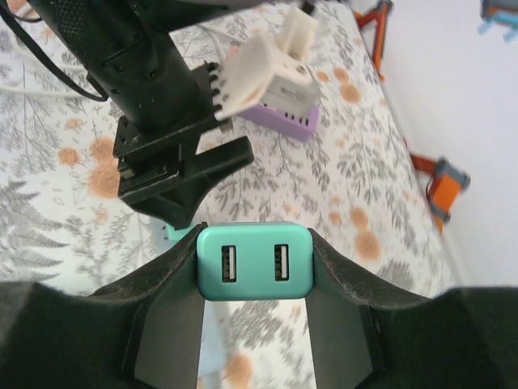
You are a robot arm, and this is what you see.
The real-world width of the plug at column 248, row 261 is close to 26 millimetres.
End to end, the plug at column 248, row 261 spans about 39 millimetres.
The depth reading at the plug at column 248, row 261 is 108 millimetres.
